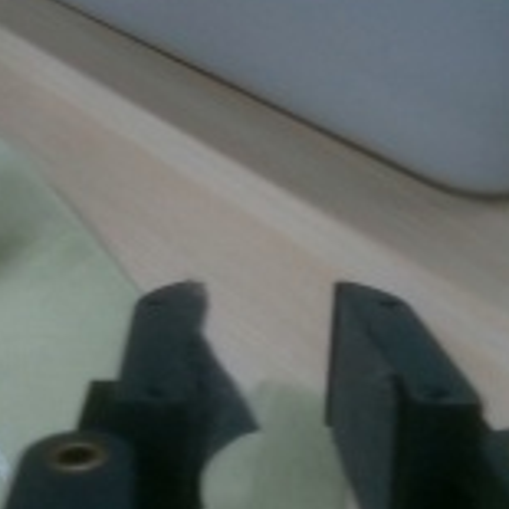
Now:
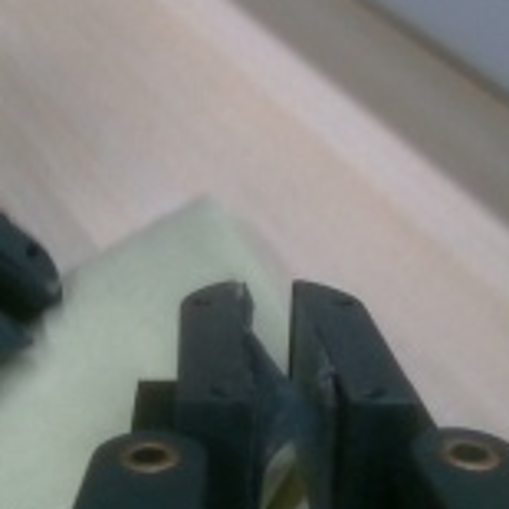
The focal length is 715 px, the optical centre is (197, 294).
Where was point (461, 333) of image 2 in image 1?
[247, 253]
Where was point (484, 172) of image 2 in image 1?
[261, 153]
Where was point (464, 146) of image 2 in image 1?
[247, 139]
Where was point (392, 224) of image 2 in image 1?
[196, 193]
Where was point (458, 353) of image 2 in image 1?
[245, 265]
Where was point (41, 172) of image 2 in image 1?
out of view
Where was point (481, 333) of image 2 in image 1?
[261, 251]
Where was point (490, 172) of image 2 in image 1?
[266, 153]
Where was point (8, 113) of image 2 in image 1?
out of view
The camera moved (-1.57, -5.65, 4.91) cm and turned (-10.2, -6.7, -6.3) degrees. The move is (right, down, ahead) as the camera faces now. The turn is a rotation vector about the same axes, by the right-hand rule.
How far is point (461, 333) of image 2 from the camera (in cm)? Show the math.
Same point in image 1: (247, 253)
Lens distortion: small
Corrected for the turn = (247, 253) rotated by (10.2, 6.7, 6.3) degrees = (346, 132)
Parallax in y = 132 − 333 = -201 px
Pixels from centre = 132 − 294 = -162 px
Depth = (focal length × move down − pixels from centre × move ahead) ÷ parallax = (715 × (-5.65) − (-162) × 4.91) ÷ (-201) = (-4039.75 − (-795.42)) ÷ (-201) = -3244.33 ÷ (-201) = 16.1 cm
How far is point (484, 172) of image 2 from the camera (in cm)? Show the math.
Same point in image 1: (261, 153)
Lens distortion: small
Corrected for the turn = (261, 153) rotated by (10.2, 6.7, 6.3) degrees = (376, 24)
Parallax in y = 24 − 172 = -148 px
Pixels from centre = 24 − 294 = -270 px
Depth = (focal length × move down − pixels from centre × move ahead) ÷ parallax = (715 × (-5.65) − (-270) × 4.91) ÷ (-148) = (-4039.75 − (-1325.7)) ÷ (-148) = -2714.05 ÷ (-148) = 18.3 cm
